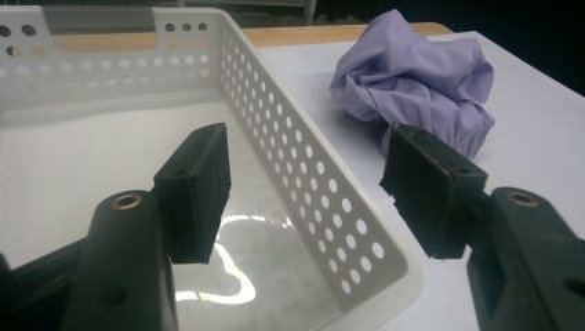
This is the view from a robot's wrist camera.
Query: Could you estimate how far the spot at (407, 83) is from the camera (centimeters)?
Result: Around 28.6 centimeters.
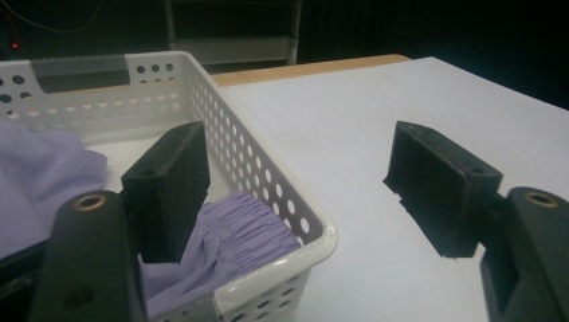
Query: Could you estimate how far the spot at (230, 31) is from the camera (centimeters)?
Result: Around 166.4 centimeters.
